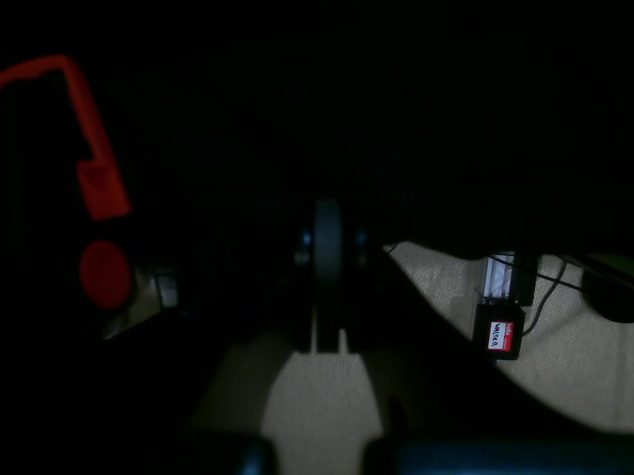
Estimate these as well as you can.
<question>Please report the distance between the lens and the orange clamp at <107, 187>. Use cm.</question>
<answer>About 13.0 centimeters</answer>
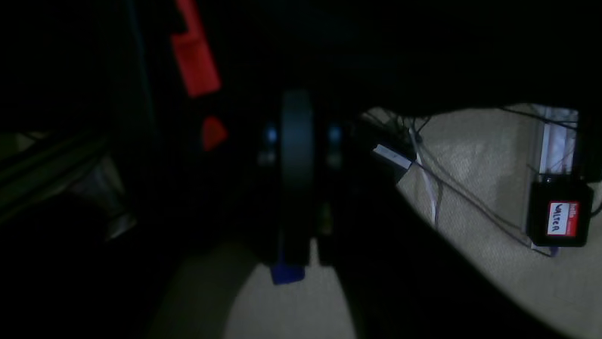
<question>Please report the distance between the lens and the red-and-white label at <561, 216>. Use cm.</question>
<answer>About 92.1 centimeters</answer>
